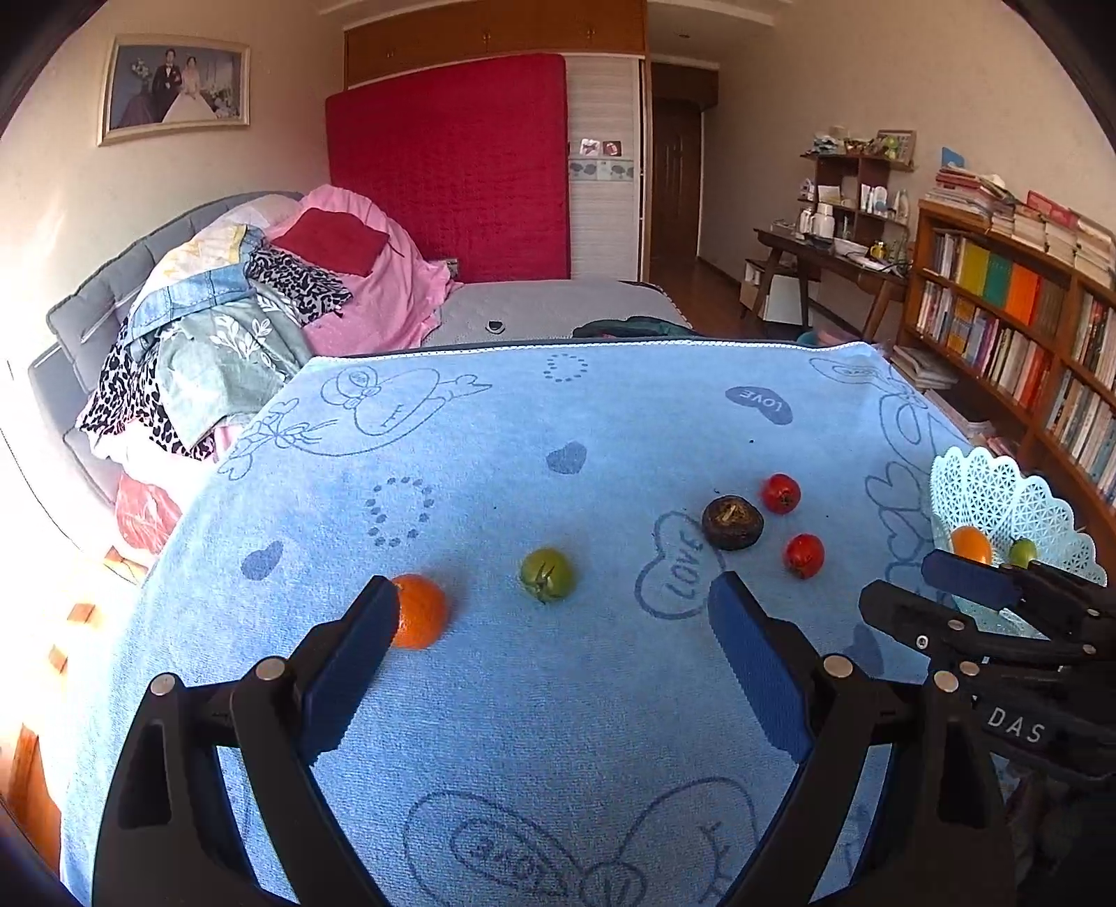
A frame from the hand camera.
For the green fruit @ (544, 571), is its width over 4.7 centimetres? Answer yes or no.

no

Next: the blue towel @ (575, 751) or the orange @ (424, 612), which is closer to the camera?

the blue towel

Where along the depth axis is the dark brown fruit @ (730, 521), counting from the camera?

around 24.4 centimetres

